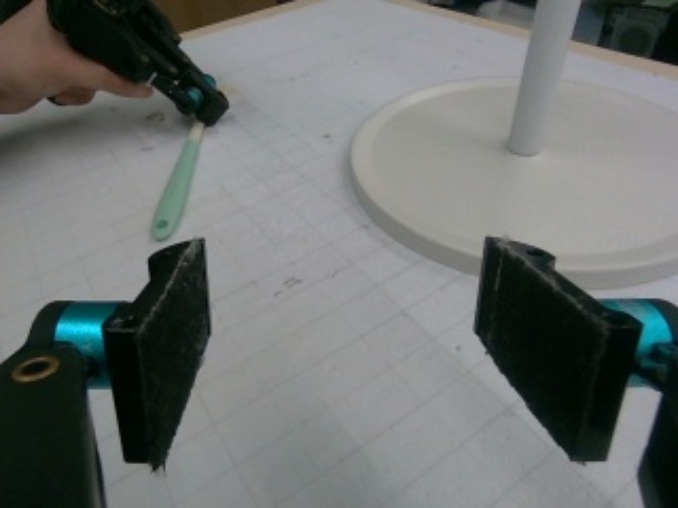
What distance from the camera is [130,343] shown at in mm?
65

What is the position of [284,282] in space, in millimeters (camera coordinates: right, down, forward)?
(-27, 14, 228)

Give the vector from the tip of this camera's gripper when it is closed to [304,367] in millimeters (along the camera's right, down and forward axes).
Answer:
(-13, 39, 80)

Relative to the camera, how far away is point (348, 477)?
159mm

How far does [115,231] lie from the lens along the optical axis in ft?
0.871

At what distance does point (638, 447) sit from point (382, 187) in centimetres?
16.3

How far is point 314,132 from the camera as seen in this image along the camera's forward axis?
0.339 meters

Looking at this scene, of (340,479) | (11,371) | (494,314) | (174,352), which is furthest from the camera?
(340,479)

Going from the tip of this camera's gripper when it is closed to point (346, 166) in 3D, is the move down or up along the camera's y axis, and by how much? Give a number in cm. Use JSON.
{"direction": "up", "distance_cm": 6.6}

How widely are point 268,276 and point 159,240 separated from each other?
73 millimetres

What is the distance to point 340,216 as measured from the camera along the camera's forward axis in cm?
26.4

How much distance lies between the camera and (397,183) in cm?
26.7

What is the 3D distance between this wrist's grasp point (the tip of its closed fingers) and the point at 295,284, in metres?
0.116

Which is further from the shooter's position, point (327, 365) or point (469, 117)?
point (469, 117)

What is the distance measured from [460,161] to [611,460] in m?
0.171

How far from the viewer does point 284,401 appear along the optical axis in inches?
7.13

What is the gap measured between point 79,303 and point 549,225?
8.49 inches

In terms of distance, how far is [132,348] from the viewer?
0.212 ft

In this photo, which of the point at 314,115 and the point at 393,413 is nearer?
the point at 393,413

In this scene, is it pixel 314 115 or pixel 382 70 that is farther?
pixel 382 70

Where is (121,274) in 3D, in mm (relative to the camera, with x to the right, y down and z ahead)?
(-117, 11, 238)

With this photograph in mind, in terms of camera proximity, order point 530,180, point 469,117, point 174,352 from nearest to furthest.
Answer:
point 174,352, point 530,180, point 469,117

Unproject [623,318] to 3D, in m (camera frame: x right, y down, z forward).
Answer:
(0.042, 0.010, 0.071)

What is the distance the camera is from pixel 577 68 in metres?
0.390

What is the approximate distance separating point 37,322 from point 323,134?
284 millimetres

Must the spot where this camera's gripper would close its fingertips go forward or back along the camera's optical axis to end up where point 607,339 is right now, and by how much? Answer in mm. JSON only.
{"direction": "back", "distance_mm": 43}

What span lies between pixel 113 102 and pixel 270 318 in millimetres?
312
